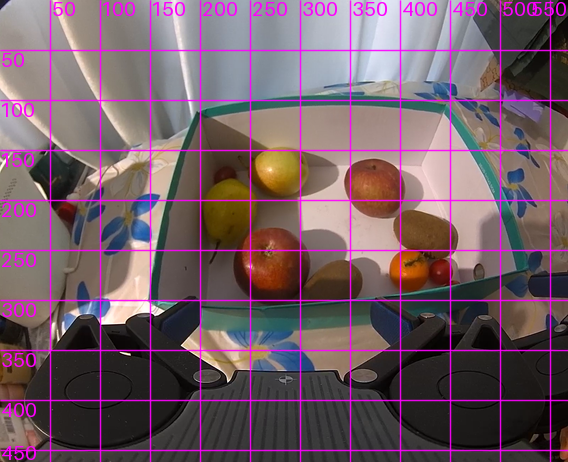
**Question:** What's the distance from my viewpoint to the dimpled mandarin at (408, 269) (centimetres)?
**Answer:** 22.9

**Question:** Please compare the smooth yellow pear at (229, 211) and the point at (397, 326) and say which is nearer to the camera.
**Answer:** point at (397, 326)

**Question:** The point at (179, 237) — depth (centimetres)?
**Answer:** 21.1

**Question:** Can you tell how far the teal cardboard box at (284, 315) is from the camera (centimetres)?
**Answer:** 17.5

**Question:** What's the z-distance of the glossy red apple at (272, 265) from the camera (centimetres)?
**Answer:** 21.9

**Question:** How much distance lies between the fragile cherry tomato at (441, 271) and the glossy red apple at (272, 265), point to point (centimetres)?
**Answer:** 17.3

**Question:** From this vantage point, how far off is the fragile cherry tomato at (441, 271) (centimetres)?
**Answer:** 23.8

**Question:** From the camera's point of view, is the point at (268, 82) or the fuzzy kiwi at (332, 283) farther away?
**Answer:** point at (268, 82)

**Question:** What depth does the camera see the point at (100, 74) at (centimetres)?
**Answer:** 25.1

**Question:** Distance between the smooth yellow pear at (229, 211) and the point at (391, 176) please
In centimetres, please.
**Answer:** 16.6

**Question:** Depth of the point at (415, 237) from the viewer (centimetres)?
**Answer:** 24.8

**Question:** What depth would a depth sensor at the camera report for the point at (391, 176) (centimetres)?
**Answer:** 25.2

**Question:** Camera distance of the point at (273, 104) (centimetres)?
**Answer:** 25.3

